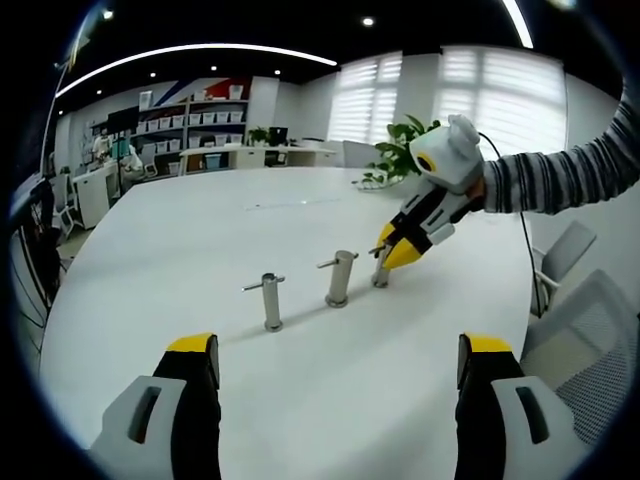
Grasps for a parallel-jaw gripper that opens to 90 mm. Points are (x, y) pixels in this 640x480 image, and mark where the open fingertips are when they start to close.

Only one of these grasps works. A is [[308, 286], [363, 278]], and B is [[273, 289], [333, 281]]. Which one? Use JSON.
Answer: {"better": "A", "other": "finger_hits_object"}

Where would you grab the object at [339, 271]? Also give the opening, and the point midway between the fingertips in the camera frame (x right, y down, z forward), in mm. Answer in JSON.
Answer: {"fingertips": [[325, 271], [352, 288]], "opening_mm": 39, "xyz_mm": [5, 38, 229]}

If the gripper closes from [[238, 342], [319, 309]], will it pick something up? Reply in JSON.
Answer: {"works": false, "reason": "misses"}

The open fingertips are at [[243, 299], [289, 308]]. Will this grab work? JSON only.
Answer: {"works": true}

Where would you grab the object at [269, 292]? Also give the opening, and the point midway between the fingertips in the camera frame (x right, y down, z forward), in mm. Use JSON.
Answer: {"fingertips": [[222, 306], [309, 301]], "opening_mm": 83, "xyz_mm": [-63, 55, 182]}

